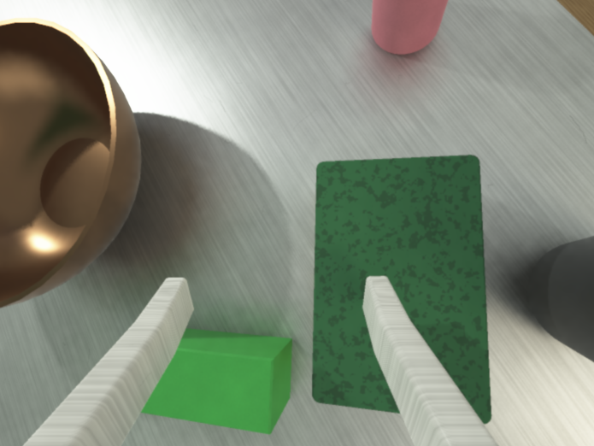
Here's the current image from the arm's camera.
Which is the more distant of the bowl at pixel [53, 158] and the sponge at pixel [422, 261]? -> bowl
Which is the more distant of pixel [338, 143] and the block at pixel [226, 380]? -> pixel [338, 143]
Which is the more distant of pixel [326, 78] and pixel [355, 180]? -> pixel [326, 78]
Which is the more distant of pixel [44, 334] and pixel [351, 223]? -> pixel [44, 334]
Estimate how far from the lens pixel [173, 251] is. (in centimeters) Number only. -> 20.2
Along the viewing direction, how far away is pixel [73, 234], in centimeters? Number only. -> 21.6
